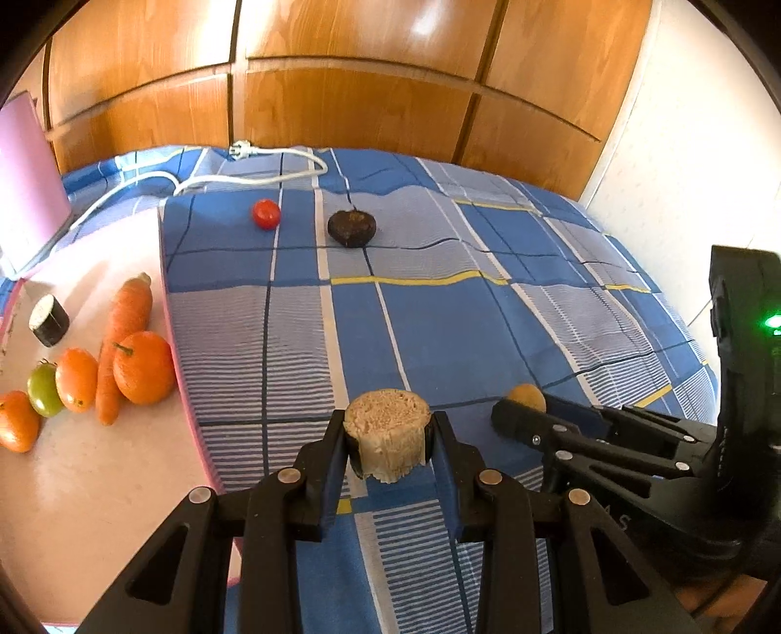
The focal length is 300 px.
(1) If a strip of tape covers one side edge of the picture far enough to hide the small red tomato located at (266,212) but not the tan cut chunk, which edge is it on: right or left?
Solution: left
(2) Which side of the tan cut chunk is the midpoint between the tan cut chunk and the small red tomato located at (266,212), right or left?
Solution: left
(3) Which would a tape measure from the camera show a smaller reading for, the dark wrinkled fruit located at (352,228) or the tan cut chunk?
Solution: the tan cut chunk
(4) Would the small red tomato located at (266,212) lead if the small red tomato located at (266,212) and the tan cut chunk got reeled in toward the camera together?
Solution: no
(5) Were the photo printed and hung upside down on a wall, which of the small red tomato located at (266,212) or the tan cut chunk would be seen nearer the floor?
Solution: the small red tomato
